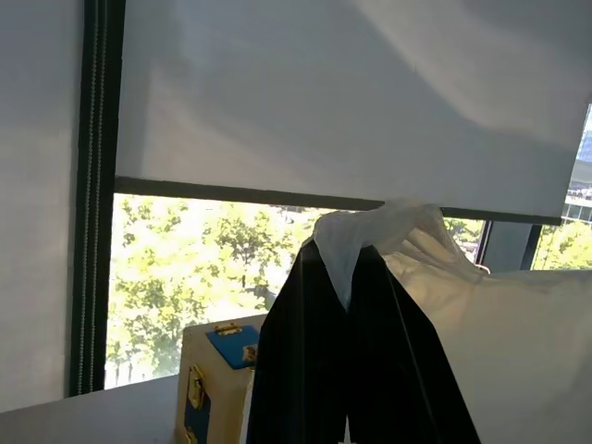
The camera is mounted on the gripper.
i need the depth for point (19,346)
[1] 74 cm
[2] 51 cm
2
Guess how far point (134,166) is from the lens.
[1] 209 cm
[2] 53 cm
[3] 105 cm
2
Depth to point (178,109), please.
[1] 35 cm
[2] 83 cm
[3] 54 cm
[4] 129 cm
3
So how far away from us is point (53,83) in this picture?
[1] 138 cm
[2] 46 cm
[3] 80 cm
2
